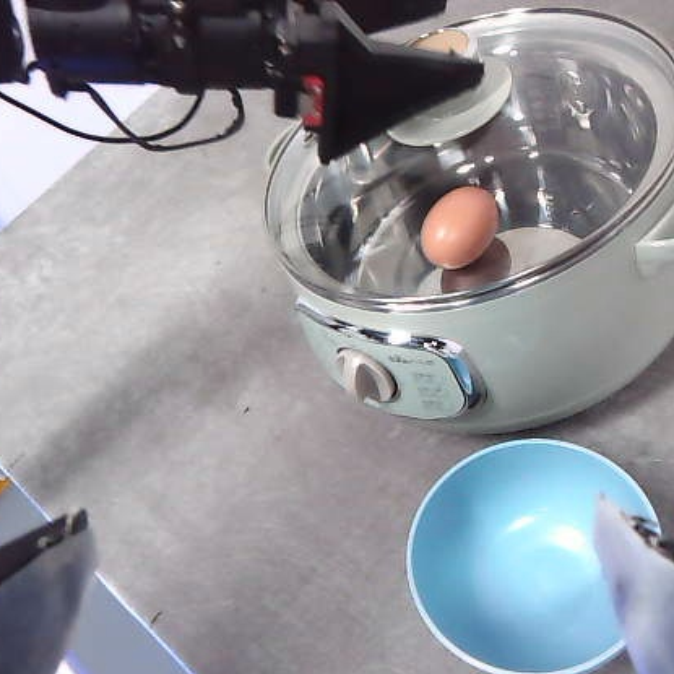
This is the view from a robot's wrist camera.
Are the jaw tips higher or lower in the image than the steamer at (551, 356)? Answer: The jaw tips are lower in the image.
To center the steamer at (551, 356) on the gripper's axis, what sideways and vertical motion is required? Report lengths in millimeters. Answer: Shift 101 millimeters to the right and 47 millimeters down.
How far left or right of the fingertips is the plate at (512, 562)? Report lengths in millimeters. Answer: It comes to 86 millimeters to the right.
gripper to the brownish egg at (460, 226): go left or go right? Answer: From what I can see, right.
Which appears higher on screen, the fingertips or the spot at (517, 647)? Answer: In the image, the fingertips appear higher than the spot at (517, 647).
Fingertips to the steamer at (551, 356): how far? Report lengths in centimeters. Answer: About 26.1 centimeters.
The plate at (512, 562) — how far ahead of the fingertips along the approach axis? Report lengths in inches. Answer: 8.5 inches.
